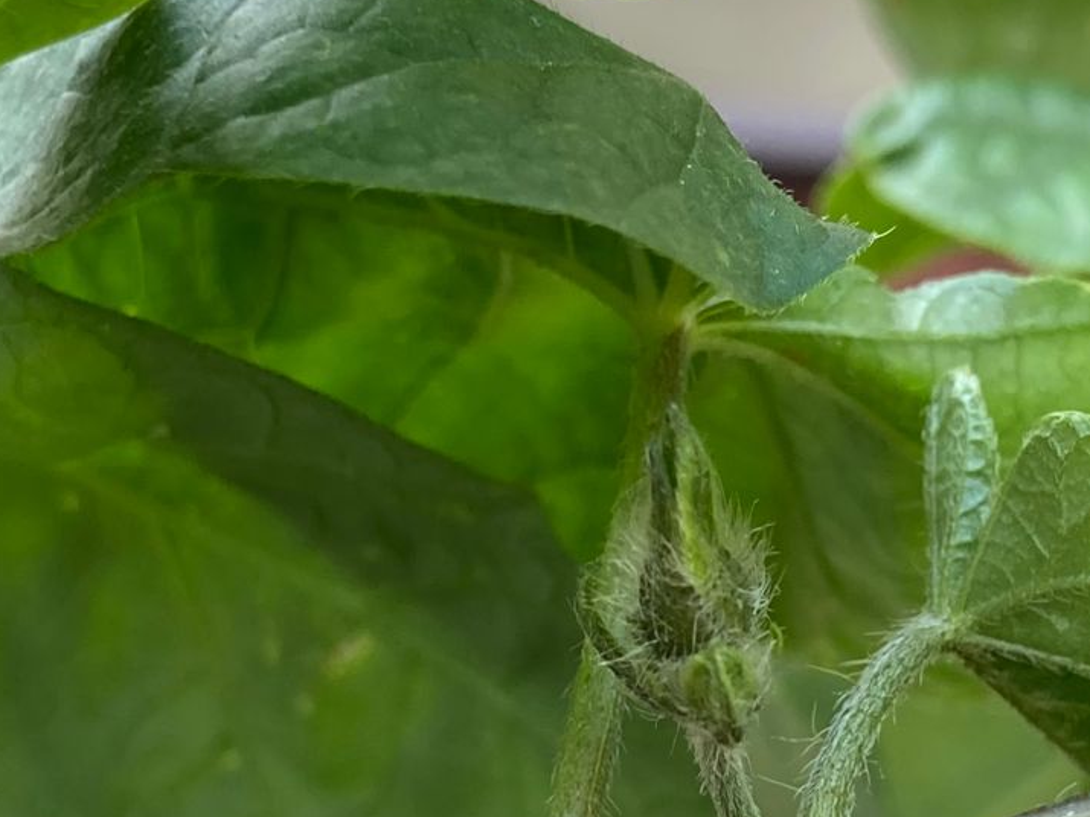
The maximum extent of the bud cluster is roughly 1.7 cm.
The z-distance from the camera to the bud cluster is 12.4 cm.
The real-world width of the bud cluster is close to 1.0 cm.
